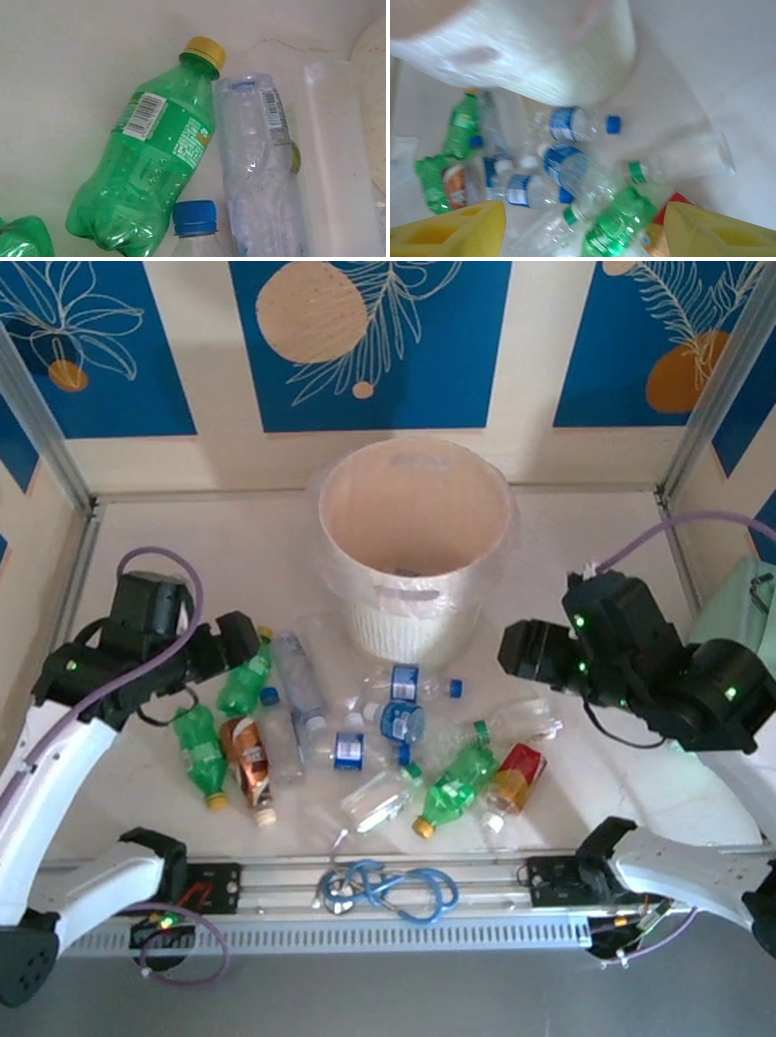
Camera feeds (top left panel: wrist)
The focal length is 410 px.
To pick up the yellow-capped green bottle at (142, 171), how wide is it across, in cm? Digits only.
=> 5.7
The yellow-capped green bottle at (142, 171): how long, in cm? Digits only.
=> 15.9
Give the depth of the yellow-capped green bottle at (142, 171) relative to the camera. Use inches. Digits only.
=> 10.0
